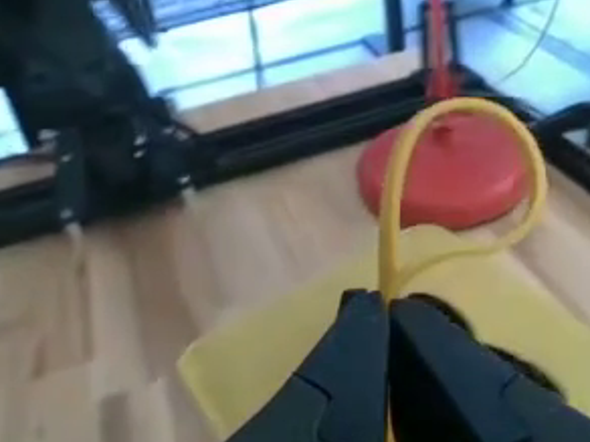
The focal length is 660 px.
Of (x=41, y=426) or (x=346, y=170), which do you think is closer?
(x=41, y=426)

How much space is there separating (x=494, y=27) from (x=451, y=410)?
132.80 inches

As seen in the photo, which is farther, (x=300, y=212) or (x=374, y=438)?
(x=300, y=212)

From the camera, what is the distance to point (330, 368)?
0.253ft

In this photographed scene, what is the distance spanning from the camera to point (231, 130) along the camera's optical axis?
69.4cm

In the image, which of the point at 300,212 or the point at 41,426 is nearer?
the point at 41,426

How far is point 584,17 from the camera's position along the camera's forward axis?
3066mm

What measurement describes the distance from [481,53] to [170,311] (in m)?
2.75

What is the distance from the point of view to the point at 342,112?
69.7 centimetres

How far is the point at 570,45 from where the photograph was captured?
2.82 metres

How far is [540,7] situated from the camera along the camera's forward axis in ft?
10.70

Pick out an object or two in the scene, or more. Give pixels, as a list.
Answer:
- yellow rubber band [467,142]

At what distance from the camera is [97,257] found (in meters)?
0.56

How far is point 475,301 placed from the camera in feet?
1.32

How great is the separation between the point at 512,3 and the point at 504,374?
3645 millimetres

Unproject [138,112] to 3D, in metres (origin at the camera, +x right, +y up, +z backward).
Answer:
(-0.141, 0.100, -0.604)

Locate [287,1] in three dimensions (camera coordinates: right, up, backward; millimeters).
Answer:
(-34, 1237, -3663)
